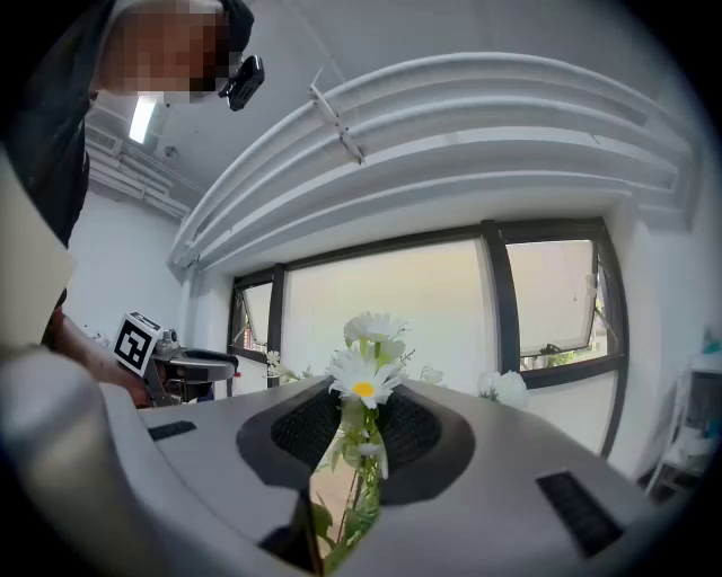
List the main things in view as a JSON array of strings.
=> ["white flowers", "gripper", "windows", "pipes", "person", "black-and-white marker", "ceiling light"]
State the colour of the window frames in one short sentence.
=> The window frames are black.
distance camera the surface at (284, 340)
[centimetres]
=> Estimated at 137.8 cm.
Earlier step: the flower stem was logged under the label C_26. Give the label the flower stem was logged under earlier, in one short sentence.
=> The flower stem was logged under the label C_26.
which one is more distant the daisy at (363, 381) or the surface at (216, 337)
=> The surface at (216, 337) lies farther out.
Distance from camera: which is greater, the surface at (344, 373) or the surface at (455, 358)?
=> The surface at (455, 358) is further away.
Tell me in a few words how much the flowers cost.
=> Can't tell from the photo.
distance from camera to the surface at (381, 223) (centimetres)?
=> Around 89.8 cm.
